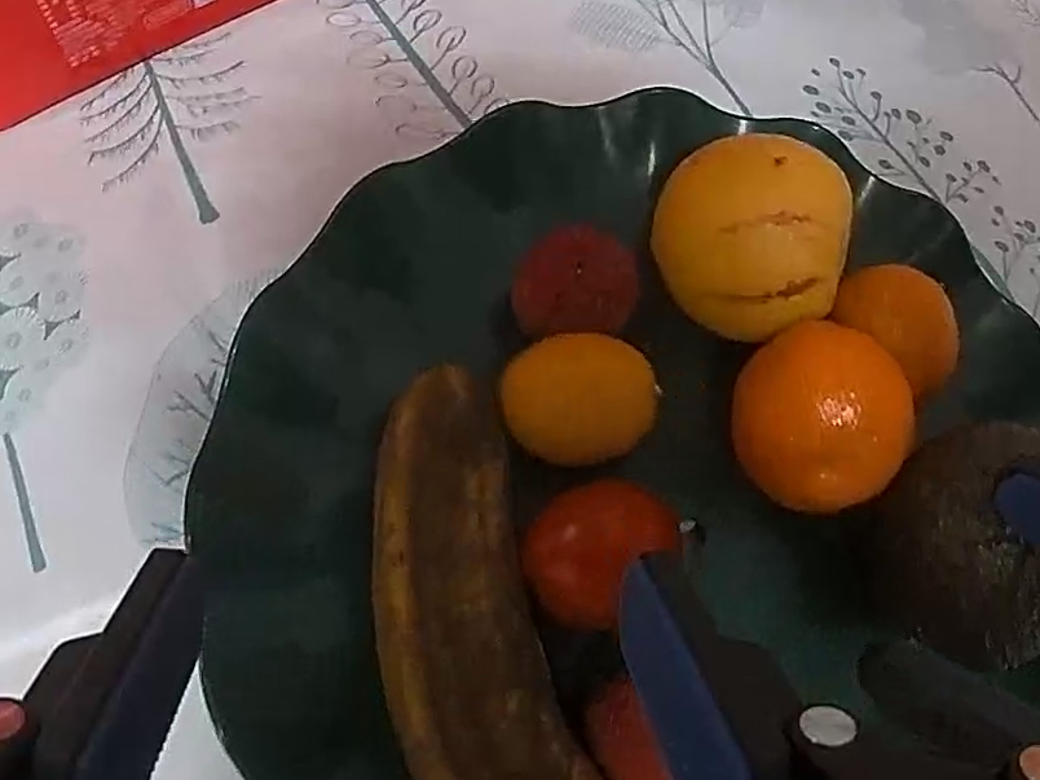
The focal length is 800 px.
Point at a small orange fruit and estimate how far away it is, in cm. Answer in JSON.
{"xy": [577, 399], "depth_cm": 17.2}
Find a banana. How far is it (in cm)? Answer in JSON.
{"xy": [484, 691], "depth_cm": 14.7}
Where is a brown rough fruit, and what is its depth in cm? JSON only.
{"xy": [963, 562], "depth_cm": 13.3}
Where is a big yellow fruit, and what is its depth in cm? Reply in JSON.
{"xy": [749, 238], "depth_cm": 16.7}
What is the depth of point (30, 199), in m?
0.242
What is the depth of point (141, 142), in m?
0.247
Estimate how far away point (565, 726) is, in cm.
15.1
